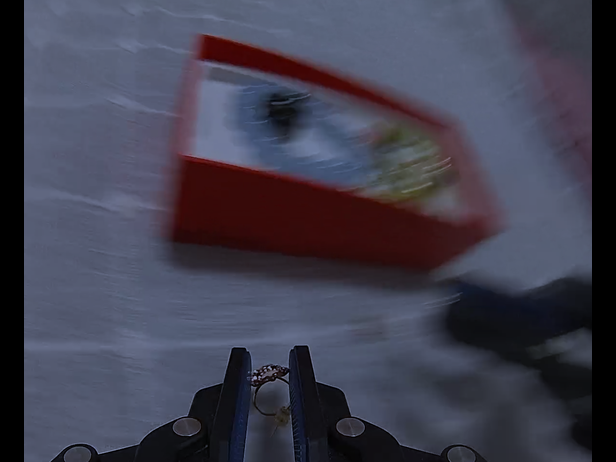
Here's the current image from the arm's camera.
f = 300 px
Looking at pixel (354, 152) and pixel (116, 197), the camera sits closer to pixel (116, 197).
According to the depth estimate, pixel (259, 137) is 15.6cm from the camera.
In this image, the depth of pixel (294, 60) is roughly 18.0cm.
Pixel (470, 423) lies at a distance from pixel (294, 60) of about 22.9cm.
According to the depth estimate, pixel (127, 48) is 20.4cm from the camera.
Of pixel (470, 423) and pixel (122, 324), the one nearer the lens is pixel (122, 324).
